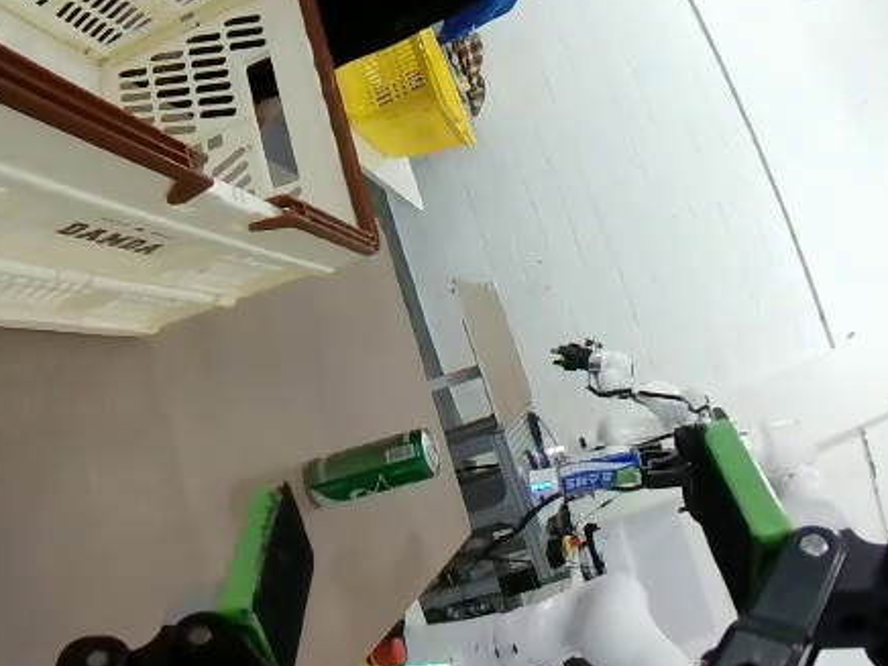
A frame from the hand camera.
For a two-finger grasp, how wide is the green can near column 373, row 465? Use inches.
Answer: about 2.1in
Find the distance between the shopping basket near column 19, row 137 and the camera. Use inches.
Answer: about 7.8in
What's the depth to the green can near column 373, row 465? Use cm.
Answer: about 69.1cm
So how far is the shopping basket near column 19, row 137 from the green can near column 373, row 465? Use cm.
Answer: about 55.1cm
